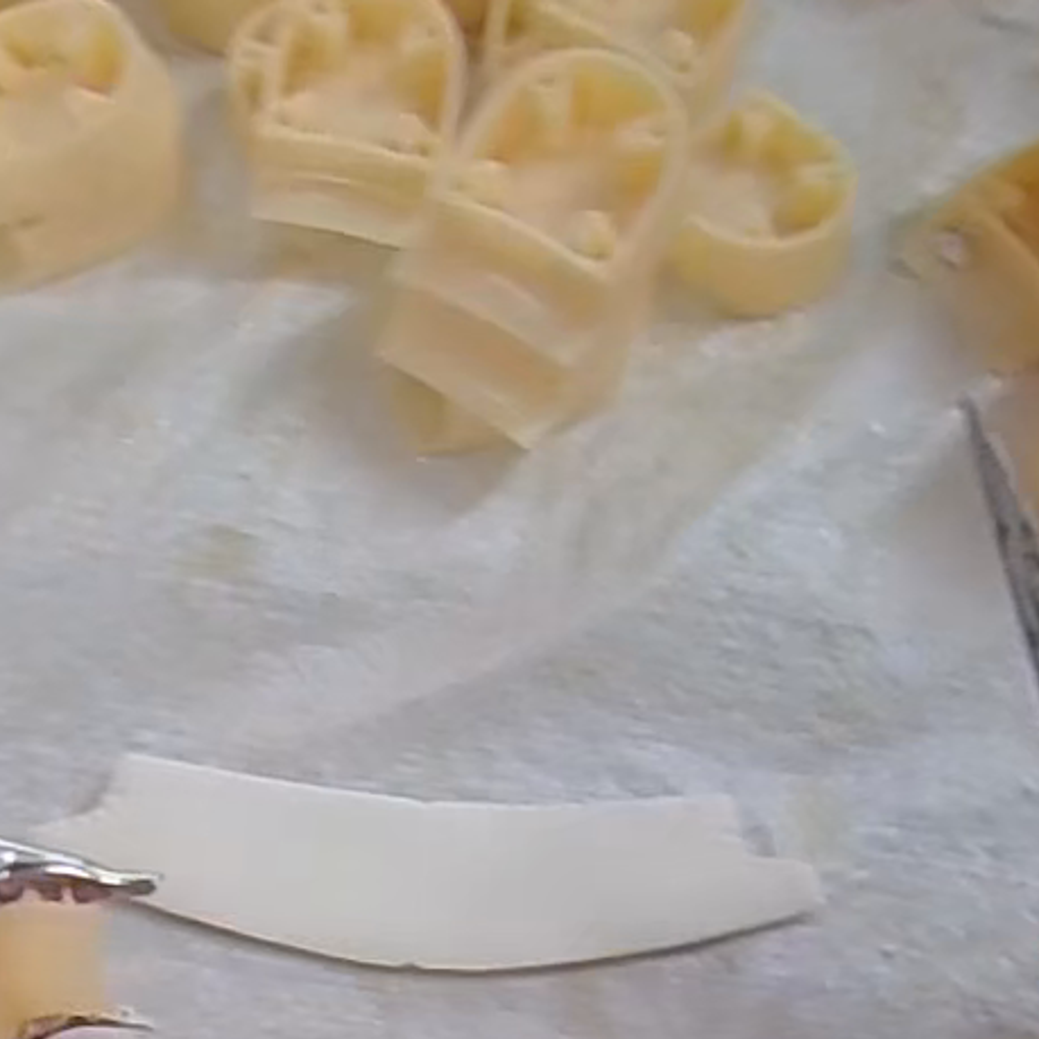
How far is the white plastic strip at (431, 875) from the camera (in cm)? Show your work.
Edge pixels: (35, 836), (823, 890)
Real size ≈ 16.4 cm
Size in the image = √((823 - 35)² + (890 - 836)²) = 790 px
Focal length ≈ 1340 px
Depth = focal length · real size / size in the image = 1340 · 16.4 / 790 = 27.8 cm
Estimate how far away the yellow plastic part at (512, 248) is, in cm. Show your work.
Edge pixels: (638, 60), (463, 420)
Real size ≈ 9.0 cm
Size in the image = √((638 - 463)² + (420 - 60)²) = 400 px
Depth = focal length · real size / size in the image = 1340 · 9.0 / 400 = 30.1 cm
